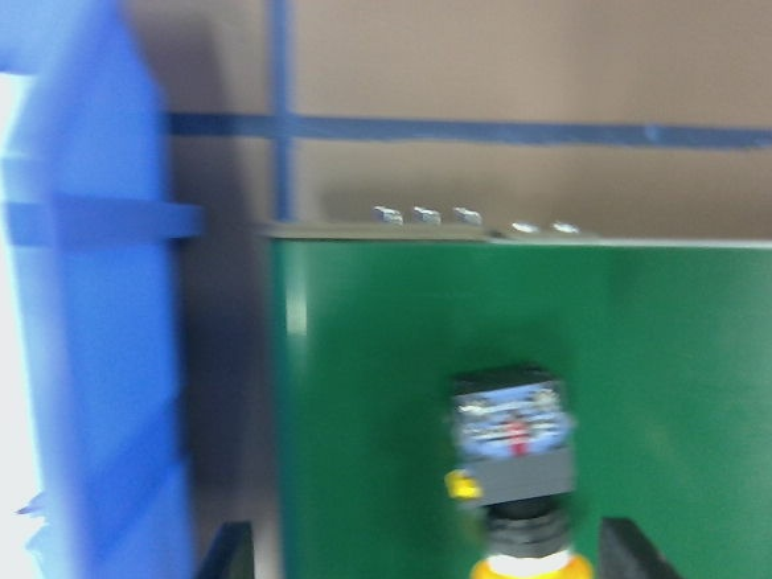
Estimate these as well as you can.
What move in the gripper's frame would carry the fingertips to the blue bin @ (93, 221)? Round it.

left by 4 in, then up by 3 in, then forward by 1 in

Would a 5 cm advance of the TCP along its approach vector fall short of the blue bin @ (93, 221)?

no

